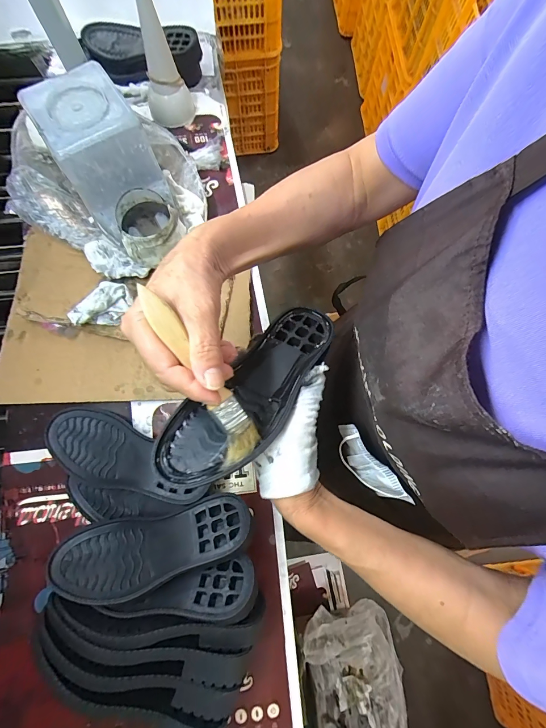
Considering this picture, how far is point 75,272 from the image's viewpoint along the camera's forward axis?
43.1cm

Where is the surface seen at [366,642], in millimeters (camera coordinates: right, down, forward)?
(239, 708, 809)

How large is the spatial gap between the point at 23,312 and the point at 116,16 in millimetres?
913

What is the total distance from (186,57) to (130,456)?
23.59 inches

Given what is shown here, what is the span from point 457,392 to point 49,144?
1.437 ft

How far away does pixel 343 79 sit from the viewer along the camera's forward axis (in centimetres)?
152.2

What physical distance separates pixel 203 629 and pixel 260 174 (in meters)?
1.60

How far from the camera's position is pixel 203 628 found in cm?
29.7

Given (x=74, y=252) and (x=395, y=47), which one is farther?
(x=395, y=47)

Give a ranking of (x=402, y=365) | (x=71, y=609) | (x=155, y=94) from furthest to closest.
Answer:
(x=155, y=94) > (x=71, y=609) > (x=402, y=365)

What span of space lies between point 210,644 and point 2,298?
557mm

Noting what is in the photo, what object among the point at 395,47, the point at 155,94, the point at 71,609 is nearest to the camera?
the point at 71,609

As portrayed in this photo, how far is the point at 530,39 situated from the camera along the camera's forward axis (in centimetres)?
17.0

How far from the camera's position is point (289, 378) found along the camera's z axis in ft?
0.94

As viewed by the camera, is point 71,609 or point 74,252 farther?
point 74,252

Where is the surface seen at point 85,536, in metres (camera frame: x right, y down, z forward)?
(-0.202, 0.187, 0.345)

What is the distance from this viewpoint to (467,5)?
0.75 meters

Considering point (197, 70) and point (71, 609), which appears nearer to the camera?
point (71, 609)

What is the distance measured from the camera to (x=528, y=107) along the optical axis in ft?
0.58

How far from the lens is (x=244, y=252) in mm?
277

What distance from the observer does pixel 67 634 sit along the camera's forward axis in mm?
290

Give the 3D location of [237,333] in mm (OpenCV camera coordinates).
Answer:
(-46, -39, 412)

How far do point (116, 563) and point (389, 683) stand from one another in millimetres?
902
